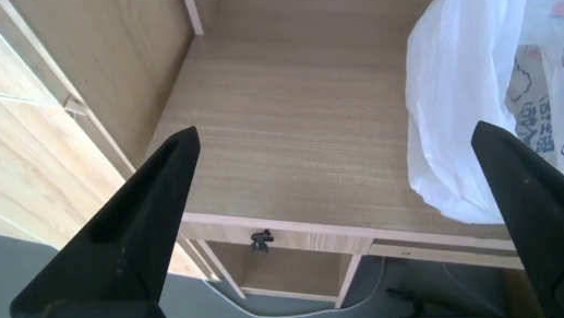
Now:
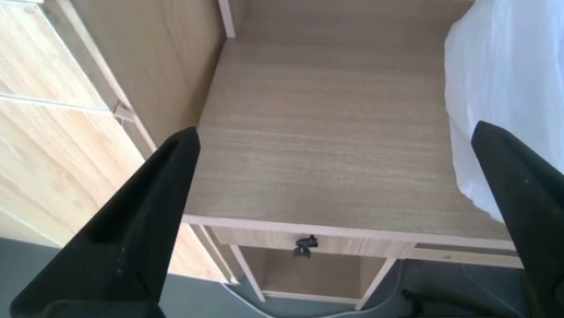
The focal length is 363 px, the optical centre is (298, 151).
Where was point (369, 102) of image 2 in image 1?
[330, 98]
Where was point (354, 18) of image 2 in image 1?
[323, 15]
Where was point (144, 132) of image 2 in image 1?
[100, 126]
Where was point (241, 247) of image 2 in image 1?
[208, 242]
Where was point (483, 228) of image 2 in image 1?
[433, 224]
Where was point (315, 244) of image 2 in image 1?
[271, 238]
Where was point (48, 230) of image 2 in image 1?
[26, 224]
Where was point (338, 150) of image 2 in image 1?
[295, 145]
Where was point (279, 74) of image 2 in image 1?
[244, 71]
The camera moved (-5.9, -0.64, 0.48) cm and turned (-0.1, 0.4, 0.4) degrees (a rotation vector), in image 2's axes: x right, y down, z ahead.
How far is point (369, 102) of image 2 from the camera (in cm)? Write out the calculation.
Same point in image 1: (330, 98)
Lens distortion: small
With the camera's turn undone = (330, 98) rotated by (0.1, -0.4, -0.4) degrees = (327, 97)
Shift in x = 327 - 369 = -42 px
Pixels from centre = 327 - 298 = 29 px
Depth = (focal length * move right - pixels from centre * move ahead) / shift = (363 * (-5.9) - 29 * 0.48) / (-42) = (-2141.7 - 13.92) / (-42) = -2155.62 / (-42) = 51.3 cm
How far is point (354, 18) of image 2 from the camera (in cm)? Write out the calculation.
Same point in image 1: (323, 15)
Lens distortion: small
With the camera's turn undone = (323, 15) rotated by (0.1, -0.4, -0.4) degrees = (320, 14)
Shift in x = 320 - 354 = -34 px
Pixels from centre = 320 - 298 = 22 px
Depth = (focal length * move right - pixels from centre * move ahead) / shift = (363 * (-5.9) - 22 * 0.48) / (-34) = (-2141.7 - 10.56) / (-34) = -2152.26 / (-34) = 63.3 cm
